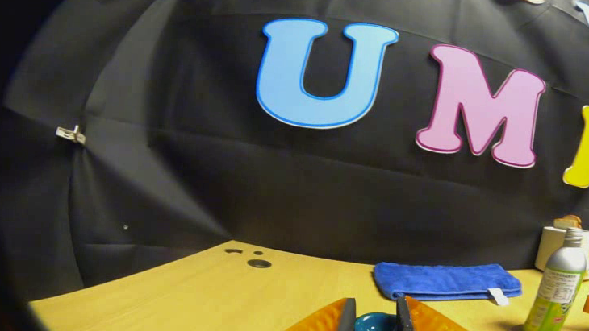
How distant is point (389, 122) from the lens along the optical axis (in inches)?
21.30

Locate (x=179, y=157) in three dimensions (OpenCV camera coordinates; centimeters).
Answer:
(-31.1, -2.7, 63.5)

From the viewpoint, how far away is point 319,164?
0.581 m

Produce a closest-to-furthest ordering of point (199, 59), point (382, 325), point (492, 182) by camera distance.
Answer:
1. point (382, 325)
2. point (492, 182)
3. point (199, 59)

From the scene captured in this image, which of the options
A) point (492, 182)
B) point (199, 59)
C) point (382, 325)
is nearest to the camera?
point (382, 325)

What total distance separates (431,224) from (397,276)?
0.182 meters

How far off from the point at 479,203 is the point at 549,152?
0.284 meters

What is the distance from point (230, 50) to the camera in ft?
1.973

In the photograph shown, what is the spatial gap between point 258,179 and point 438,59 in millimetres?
554

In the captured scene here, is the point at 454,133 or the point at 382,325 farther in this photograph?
the point at 454,133

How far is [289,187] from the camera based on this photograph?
60.4 cm

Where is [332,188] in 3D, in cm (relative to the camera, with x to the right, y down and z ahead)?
(8.5, 6.1, 58.0)

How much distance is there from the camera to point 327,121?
0.562 meters

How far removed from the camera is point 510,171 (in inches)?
18.54

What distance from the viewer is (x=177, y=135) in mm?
631

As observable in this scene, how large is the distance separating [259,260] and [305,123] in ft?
1.196

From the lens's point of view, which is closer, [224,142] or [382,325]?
[382,325]

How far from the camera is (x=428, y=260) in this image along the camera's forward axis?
533 mm

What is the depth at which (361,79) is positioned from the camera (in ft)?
1.790

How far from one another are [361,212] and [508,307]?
1.325ft

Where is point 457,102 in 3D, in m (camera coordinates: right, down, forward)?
(0.376, -0.182, 0.503)

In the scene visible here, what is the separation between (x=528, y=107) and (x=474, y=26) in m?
0.314

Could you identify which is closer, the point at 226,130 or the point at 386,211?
the point at 386,211
